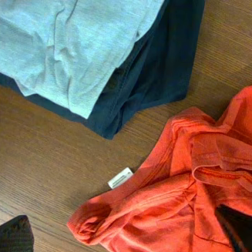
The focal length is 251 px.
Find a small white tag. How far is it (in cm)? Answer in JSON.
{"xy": [120, 179], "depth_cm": 31.4}
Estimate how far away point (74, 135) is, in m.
0.315
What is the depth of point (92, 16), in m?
0.232
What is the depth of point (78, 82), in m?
0.242
